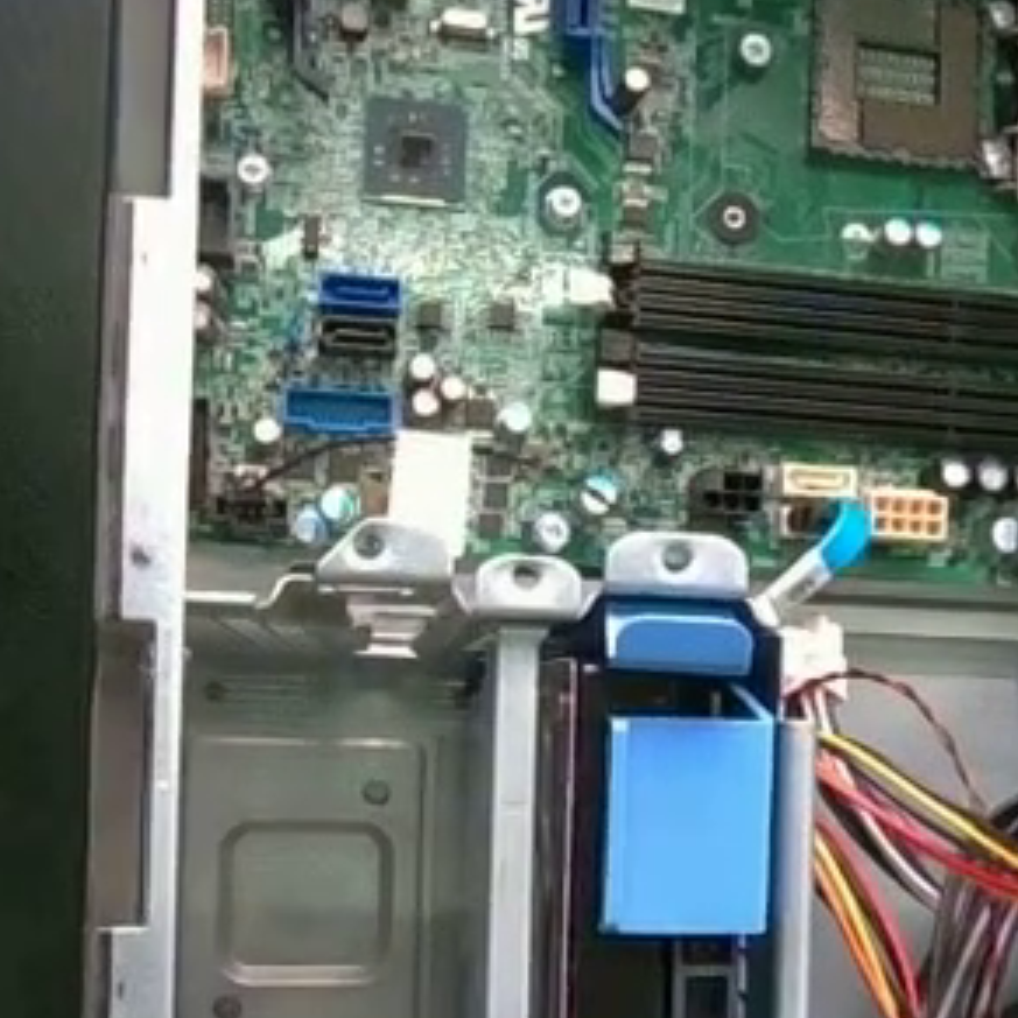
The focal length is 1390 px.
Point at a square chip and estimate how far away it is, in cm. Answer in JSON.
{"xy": [897, 50], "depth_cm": 32.0}
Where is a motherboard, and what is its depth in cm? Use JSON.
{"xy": [610, 225], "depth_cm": 30.7}
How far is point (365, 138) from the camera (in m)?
0.29
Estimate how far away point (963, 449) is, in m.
0.32
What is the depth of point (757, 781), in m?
0.17
